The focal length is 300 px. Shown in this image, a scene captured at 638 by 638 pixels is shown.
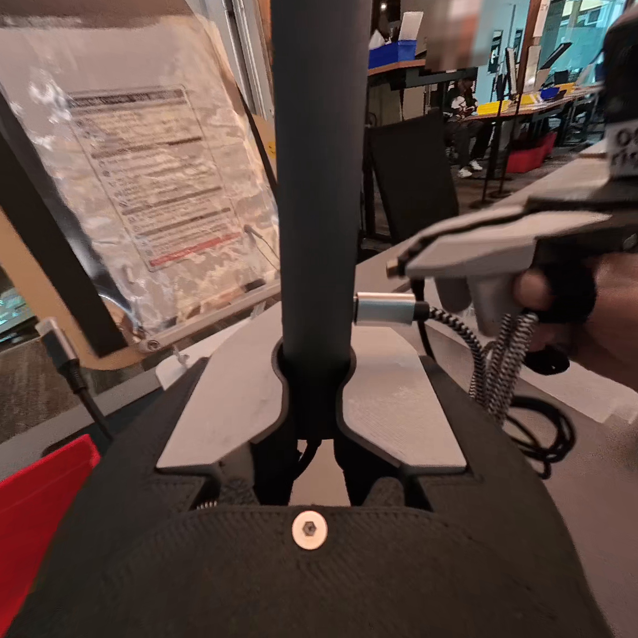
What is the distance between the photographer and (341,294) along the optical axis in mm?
81

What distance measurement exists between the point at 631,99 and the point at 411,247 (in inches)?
5.33

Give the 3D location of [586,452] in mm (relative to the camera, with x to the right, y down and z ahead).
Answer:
(282, 141, 308)

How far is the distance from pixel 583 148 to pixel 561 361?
6.17 meters

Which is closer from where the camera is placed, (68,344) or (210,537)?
(210,537)

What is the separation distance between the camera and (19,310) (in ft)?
7.64

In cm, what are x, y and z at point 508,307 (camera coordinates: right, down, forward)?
(10.2, -0.6, 16.0)

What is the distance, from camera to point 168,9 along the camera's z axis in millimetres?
380

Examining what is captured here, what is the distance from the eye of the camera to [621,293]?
0.485 feet

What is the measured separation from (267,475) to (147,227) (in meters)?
0.35

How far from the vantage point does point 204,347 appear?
540 millimetres

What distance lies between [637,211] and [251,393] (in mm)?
187

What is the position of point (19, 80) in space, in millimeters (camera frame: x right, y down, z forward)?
(-272, -215, 272)

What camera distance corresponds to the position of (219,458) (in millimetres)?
64

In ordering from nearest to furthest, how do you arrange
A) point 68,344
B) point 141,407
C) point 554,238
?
point 554,238 → point 68,344 → point 141,407

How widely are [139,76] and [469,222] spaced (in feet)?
1.23

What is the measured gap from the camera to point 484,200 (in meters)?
3.10

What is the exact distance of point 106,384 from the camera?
1629 millimetres

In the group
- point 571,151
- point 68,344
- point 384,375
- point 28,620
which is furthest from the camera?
point 571,151

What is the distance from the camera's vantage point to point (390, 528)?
0.05 m

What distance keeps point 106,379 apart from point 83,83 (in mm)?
1779

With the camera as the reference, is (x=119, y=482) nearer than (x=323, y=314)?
Yes

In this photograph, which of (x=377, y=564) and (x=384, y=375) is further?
(x=384, y=375)
